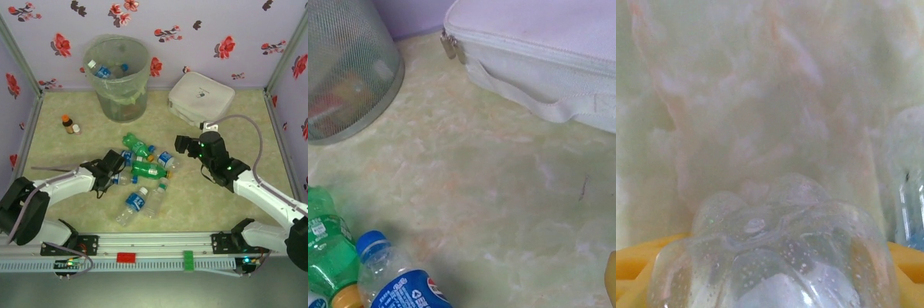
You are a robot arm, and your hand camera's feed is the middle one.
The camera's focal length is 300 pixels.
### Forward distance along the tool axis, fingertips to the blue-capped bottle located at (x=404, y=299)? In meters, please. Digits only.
0.088

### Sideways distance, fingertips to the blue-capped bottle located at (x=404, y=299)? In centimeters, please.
left 3.5

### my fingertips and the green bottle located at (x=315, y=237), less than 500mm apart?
yes

